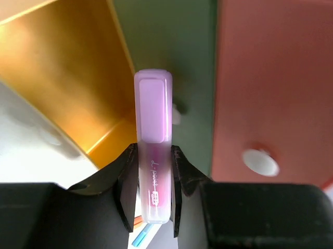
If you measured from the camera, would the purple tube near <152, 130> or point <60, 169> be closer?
The purple tube near <152, 130>.

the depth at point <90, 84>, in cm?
Around 22.7 centimeters.

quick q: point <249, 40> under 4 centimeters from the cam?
No.

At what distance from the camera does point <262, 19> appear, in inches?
Around 2.9 inches.

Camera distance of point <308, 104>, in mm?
Around 85 millimeters.

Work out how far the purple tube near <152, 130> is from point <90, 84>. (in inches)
Around 5.1 inches.

